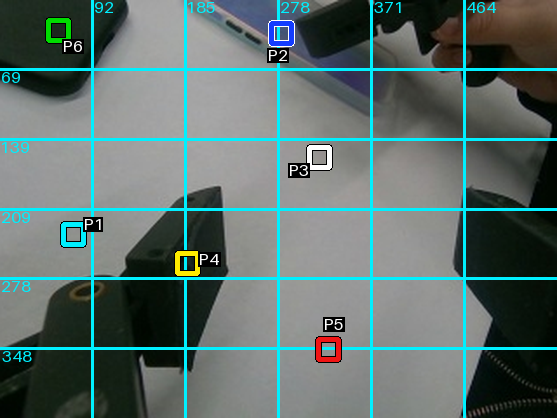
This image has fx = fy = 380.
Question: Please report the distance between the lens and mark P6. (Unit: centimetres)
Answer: 17.5

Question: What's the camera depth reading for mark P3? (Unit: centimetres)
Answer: 21.3

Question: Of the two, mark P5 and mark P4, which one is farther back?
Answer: mark P5

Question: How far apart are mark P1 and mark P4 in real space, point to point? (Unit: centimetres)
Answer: 8.8

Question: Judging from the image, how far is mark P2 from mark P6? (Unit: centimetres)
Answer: 12.7

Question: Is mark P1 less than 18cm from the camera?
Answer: yes

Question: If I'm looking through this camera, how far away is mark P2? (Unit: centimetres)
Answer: 24.5

